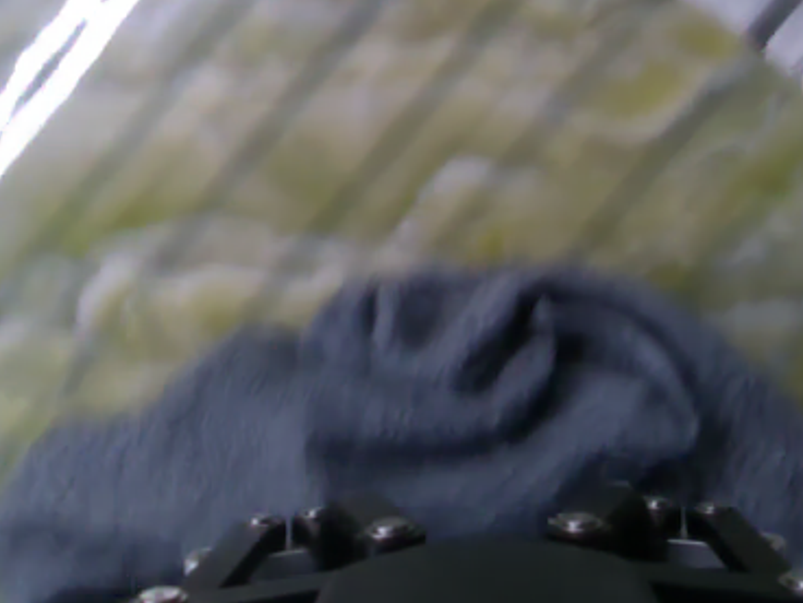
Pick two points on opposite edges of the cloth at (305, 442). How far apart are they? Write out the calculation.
True span ≈ 24.5 cm
Edge pixels: (21, 464), (793, 405)
Apparent span = √((793 − 21)² + (464 − 405)²) = 774 px
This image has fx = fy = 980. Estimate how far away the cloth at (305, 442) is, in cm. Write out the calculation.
Distance from the camera = focal length × true span / apparent span = 980 × 24.5 / 774 = 31.0 cm
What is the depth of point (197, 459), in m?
0.28
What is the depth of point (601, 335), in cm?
31.1
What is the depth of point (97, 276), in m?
0.38
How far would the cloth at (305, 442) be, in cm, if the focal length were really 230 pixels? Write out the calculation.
Distance from the camera = focal length × true span / apparent span = 230 × 24.5 / 774 = 7.3 cm
